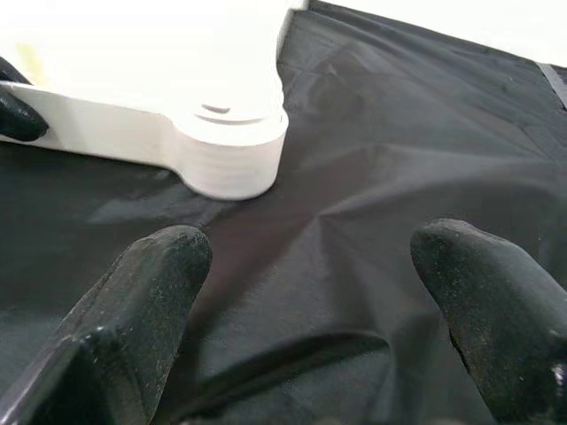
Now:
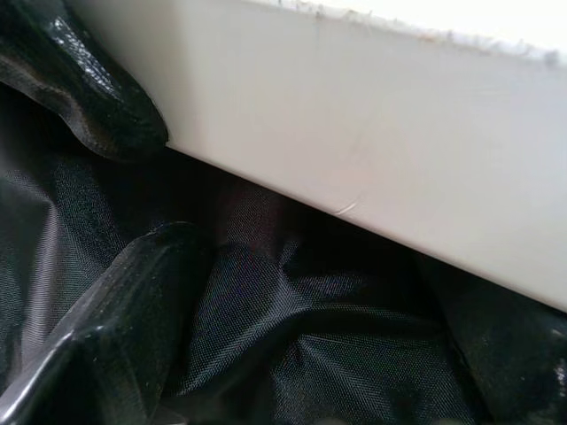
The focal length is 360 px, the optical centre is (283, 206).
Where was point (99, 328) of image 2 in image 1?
on the gripper
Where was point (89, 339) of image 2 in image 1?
on the gripper
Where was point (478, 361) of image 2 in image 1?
on the gripper
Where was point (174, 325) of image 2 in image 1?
on the gripper
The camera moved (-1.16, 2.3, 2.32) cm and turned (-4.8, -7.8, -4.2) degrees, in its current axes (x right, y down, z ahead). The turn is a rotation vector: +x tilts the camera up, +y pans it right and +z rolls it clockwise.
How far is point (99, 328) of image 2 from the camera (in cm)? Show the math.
Same point in image 1: it moves with the camera, so can't triangulate
Estimated depth: about 5.5 cm
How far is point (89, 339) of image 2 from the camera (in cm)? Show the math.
Same point in image 1: it moves with the camera, so can't triangulate
Estimated depth: about 5.4 cm
